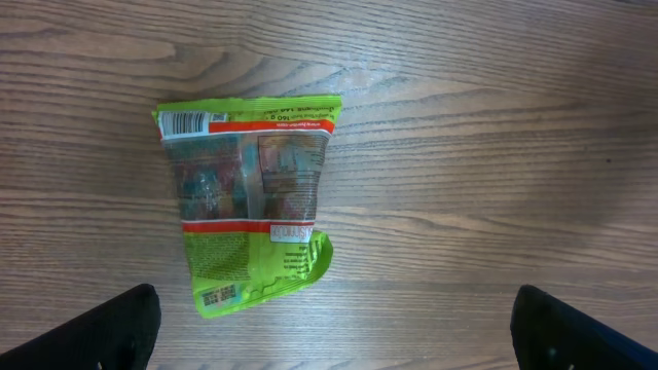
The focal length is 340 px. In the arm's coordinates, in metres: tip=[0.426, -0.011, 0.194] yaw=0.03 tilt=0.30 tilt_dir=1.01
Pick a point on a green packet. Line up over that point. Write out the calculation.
Green packet: pixel (245, 144)
Going straight down, the gripper lands at: (293, 189)
Offset right in the picture ≈ -0.033 m
Offset up in the picture ≈ 0.031 m
Picture right, in the arm's axes = (cos(yaw), sin(yaw)) = (cos(0.03), sin(0.03)) = (1.000, 0.030)
Picture up, in the arm's axes = (-sin(yaw), cos(yaw)) = (-0.030, 1.000)
Move = offset right × picture right + offset up × picture up = -0.033 × (1.000, 0.030) + 0.031 × (-0.030, 1.000) = (-0.034, 0.030) m
Goal = tip + move = (0.426, -0.011) + (-0.034, 0.030) = (0.392, 0.019) m
Distance to move = √((-0.034)² + 0.030²) = 0.045 m
Lined up to begin with (within 0.02 m)? 0.045 ≥ 0.02, so no
